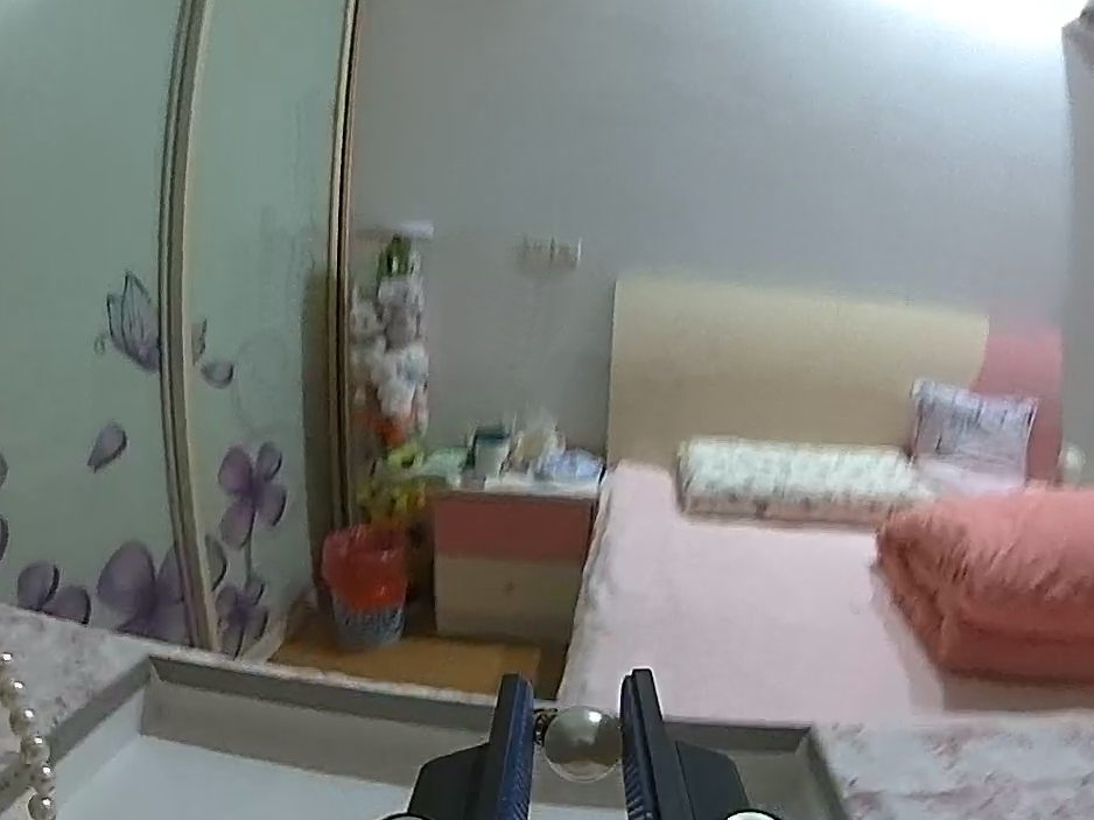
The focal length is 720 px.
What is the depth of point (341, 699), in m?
0.31
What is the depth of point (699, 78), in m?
1.90
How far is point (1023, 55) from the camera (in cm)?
172.4
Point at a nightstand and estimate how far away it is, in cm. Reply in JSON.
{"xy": [510, 538], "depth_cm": 193.7}
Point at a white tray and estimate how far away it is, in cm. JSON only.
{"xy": [251, 769], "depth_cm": 29.1}
